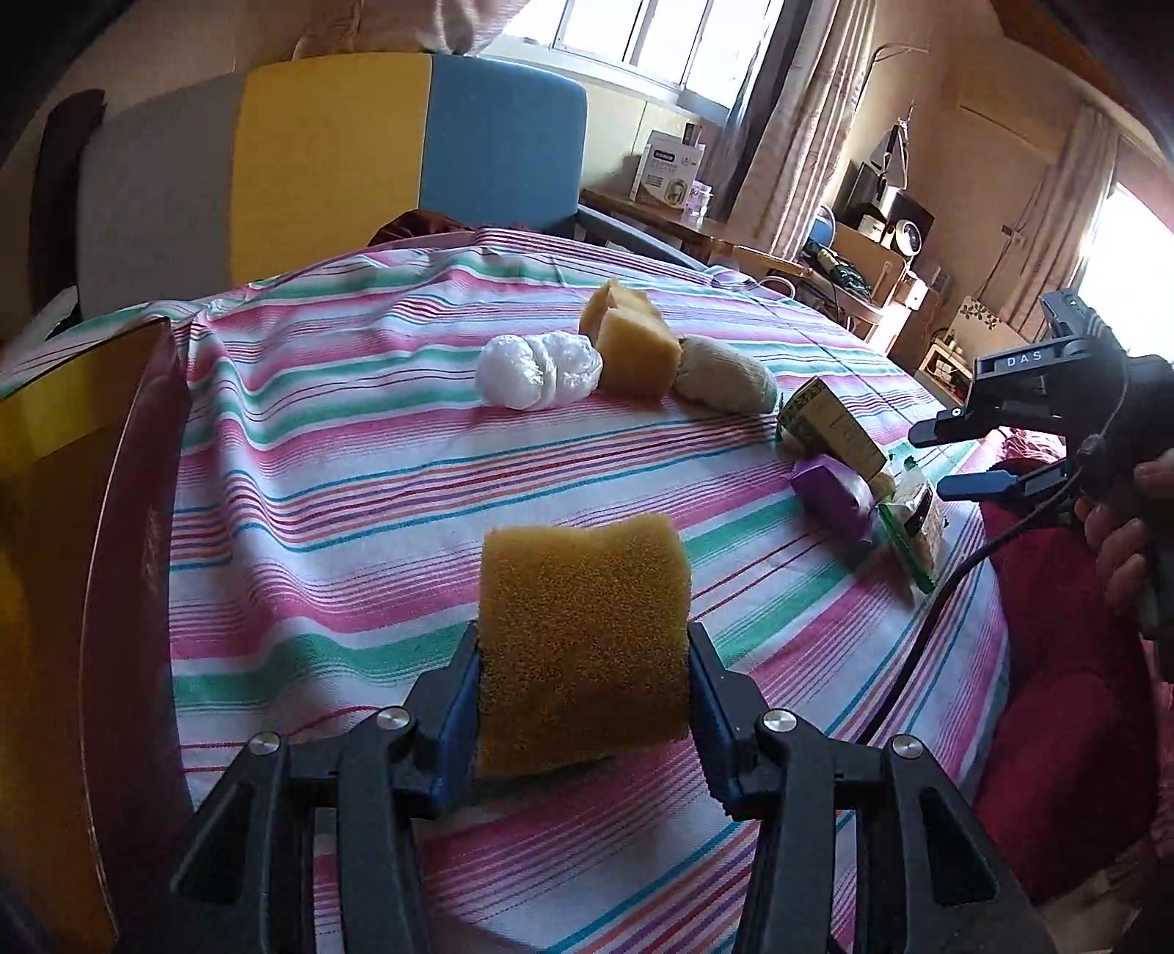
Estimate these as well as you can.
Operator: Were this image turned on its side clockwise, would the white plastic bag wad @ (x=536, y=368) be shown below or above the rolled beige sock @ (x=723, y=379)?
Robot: above
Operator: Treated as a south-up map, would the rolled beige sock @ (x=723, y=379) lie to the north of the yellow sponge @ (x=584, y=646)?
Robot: no
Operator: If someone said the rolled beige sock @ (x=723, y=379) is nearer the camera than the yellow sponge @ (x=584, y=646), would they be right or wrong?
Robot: wrong
